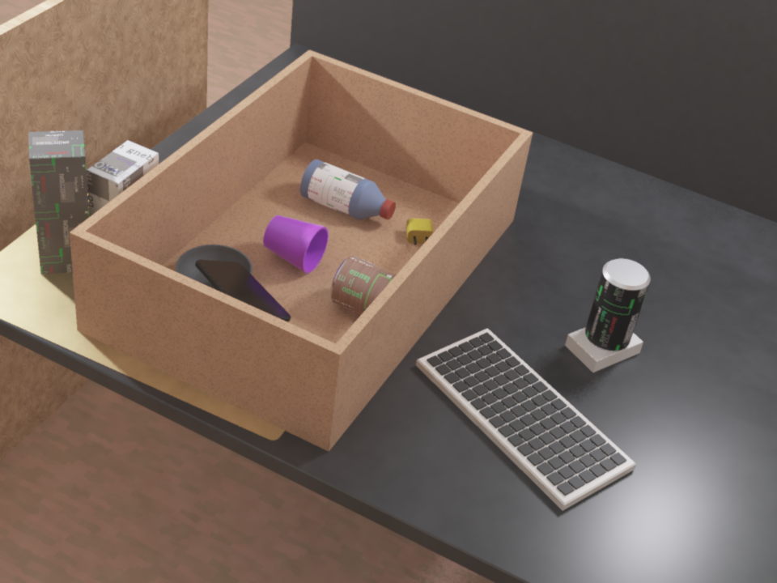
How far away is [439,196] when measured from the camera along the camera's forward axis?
6.494ft

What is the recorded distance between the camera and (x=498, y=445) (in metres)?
1.57

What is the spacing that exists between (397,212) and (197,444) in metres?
0.79

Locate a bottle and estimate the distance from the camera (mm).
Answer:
[344,192], 1871 mm

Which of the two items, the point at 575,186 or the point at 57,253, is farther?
the point at 575,186

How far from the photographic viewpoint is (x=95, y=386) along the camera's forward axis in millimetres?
2543

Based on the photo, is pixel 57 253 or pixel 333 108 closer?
pixel 57 253

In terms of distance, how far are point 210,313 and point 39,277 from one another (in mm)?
364

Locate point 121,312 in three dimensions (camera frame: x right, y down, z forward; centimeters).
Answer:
(-35.1, 2.8, 157.9)

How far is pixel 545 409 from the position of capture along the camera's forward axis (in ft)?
5.28

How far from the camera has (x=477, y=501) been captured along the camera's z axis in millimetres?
1496

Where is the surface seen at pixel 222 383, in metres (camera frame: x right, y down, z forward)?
(-0.216, 0.119, 1.559)

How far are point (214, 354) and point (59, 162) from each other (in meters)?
0.34

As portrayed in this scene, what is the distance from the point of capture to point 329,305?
5.712 feet

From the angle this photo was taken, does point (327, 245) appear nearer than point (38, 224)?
No

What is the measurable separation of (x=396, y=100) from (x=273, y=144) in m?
0.21

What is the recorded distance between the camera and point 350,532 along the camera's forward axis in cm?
232.4

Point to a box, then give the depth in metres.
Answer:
[57,194], 1.646 metres

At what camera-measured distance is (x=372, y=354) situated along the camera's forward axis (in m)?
1.54
